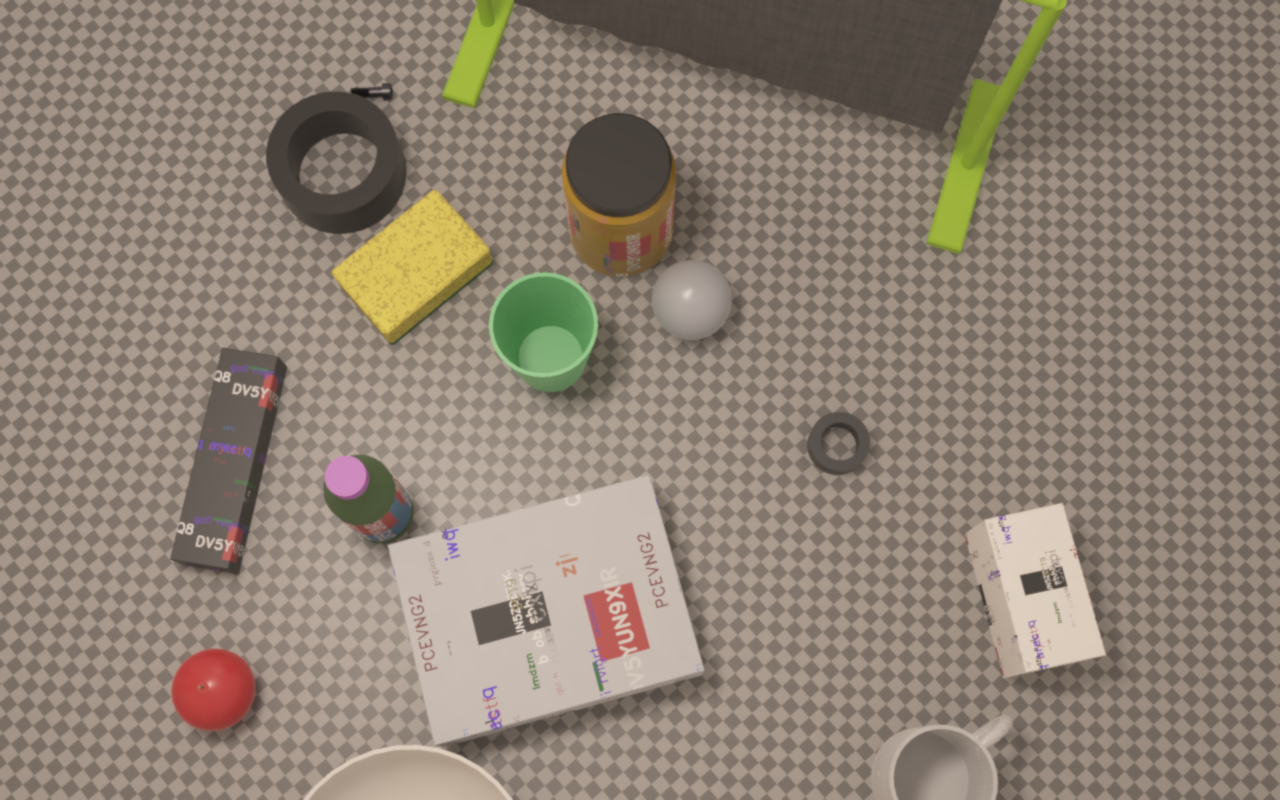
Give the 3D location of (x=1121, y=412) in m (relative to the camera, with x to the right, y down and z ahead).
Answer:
(0.406, 0.011, 1.254)

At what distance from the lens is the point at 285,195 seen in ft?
4.097

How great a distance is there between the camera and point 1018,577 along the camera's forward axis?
45.07 inches

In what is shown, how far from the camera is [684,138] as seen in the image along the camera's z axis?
1313 mm

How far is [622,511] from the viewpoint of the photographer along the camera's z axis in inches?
46.11

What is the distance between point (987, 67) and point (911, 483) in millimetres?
388

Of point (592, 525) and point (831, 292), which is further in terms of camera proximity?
point (831, 292)

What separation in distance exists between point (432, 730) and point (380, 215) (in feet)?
1.457

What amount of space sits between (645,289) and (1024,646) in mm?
430

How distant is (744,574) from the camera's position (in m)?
1.221

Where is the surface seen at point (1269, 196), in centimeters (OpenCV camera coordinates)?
(55.1, -17.8, 130.0)

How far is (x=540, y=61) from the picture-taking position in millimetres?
1331

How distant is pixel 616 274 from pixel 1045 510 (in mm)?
404

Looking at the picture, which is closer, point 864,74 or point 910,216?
point 864,74

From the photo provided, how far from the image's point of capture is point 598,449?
1246 mm

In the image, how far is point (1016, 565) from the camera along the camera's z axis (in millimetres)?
1147
